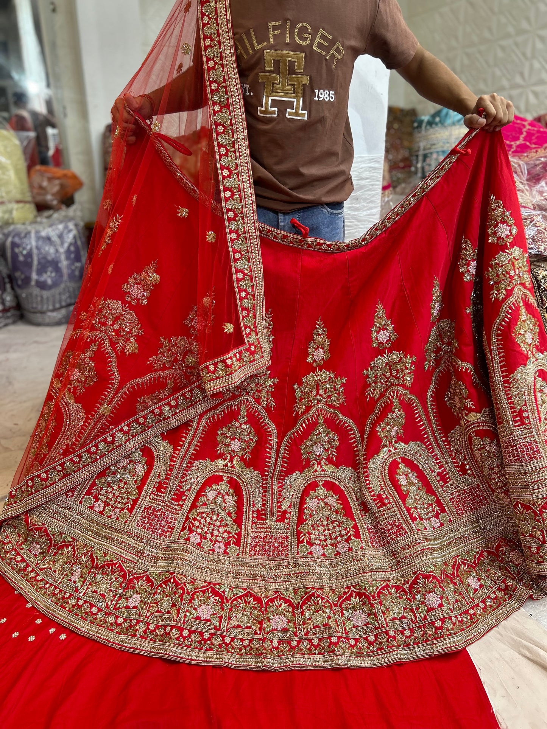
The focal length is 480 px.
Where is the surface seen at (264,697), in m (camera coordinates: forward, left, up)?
(0.89, 0.02, -0.61)

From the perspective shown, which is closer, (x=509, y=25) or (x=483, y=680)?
(x=483, y=680)

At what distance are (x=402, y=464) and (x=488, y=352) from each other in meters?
0.37

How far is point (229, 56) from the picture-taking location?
117 cm

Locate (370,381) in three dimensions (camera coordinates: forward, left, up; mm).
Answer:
(1335, -268, -46)

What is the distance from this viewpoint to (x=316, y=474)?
1.28 metres

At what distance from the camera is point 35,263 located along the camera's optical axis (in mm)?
3213

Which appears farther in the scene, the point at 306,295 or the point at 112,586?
the point at 306,295

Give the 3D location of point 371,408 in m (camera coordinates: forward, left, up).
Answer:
(1.33, -0.27, -0.12)

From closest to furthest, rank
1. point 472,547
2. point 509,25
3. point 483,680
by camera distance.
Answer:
point 483,680 → point 472,547 → point 509,25

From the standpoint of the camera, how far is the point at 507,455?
3.84 feet

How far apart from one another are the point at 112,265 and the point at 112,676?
3.08 ft

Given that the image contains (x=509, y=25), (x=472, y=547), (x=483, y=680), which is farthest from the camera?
(x=509, y=25)

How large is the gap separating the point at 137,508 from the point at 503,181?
4.13 feet

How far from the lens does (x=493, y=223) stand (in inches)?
50.2

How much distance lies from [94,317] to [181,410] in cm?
34

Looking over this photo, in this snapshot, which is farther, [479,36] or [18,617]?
[479,36]

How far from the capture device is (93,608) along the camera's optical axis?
1.04 meters

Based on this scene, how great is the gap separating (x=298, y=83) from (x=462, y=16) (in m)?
3.25

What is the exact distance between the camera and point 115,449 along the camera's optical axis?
1.26 m

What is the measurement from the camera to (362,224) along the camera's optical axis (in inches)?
90.1

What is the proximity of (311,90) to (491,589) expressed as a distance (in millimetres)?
1257

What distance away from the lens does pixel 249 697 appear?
88cm
